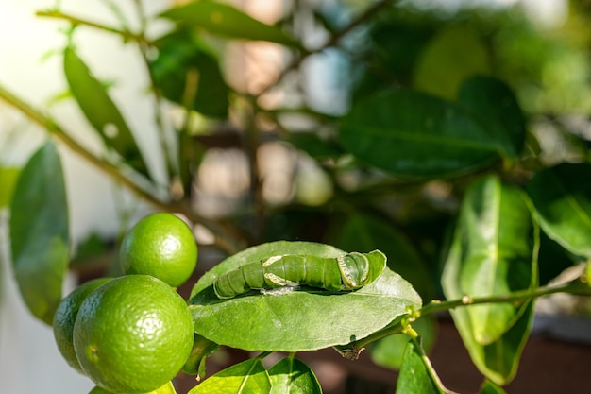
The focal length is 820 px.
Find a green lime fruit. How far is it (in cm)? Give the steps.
Location: (70, 317)
Edges: (61, 354), (84, 282)
Size in pixels = √((84 − 61)² + (354 − 282)²) = 76 px
Physical size ≈ 2.1 cm
Distance from the camera = focal length × physical size ÷ size in pixels = 820 × 2.1 ÷ 76 = 22.7 cm
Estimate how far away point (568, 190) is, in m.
0.303
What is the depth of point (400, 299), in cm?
22.2
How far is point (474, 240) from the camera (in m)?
0.299
